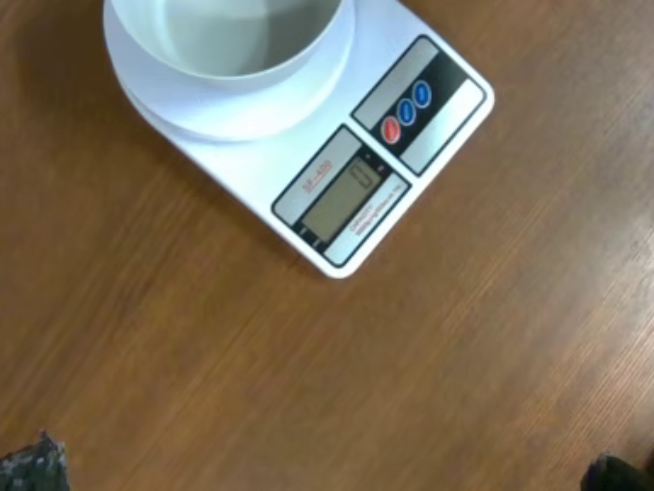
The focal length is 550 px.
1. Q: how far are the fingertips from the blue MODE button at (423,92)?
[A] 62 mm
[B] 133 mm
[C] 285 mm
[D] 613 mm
C
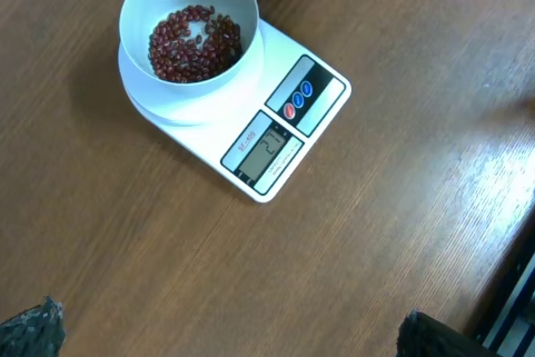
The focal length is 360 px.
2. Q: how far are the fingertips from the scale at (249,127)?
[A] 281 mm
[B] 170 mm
A
